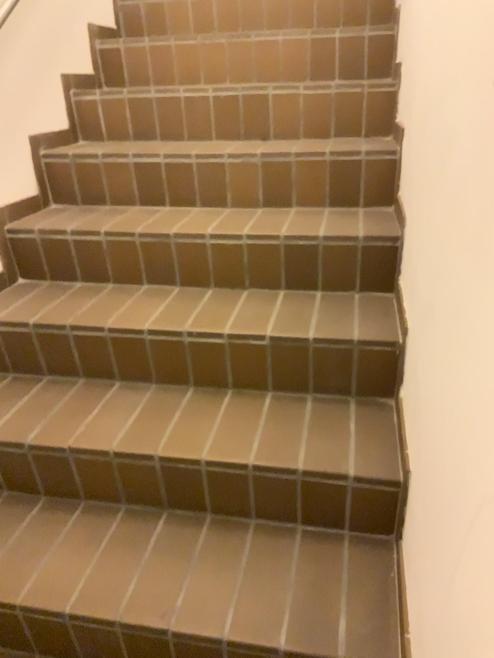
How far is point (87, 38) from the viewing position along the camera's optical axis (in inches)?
85.5

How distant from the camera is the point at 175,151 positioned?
1.81 m

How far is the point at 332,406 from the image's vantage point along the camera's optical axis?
1393 millimetres

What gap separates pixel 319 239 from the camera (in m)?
1.55

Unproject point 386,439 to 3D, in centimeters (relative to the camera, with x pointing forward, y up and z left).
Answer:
(124, -26, -31)

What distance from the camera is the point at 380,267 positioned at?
152 centimetres

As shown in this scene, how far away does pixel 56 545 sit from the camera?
4.02ft

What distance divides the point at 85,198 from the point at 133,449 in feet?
3.37

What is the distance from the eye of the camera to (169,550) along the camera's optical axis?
47.5 inches

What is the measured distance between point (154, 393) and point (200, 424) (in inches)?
8.0

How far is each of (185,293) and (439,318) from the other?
0.92 m

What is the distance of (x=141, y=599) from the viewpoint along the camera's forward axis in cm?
110

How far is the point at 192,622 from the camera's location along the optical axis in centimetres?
105

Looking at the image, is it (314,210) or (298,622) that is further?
(314,210)

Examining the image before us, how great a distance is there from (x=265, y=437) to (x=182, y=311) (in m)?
0.43

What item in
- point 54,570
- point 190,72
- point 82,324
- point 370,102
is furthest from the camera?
point 190,72

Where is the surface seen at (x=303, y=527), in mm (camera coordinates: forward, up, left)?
(1243, -461, -129)

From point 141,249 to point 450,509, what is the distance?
1.22 metres

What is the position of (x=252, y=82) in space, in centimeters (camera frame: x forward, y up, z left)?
(213, 92, -2)

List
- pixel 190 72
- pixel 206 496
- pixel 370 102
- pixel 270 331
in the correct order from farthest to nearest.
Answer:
pixel 190 72 > pixel 370 102 > pixel 270 331 > pixel 206 496

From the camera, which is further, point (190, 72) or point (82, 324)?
point (190, 72)

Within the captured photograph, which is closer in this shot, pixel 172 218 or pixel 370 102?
pixel 172 218

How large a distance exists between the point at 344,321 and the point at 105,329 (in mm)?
625
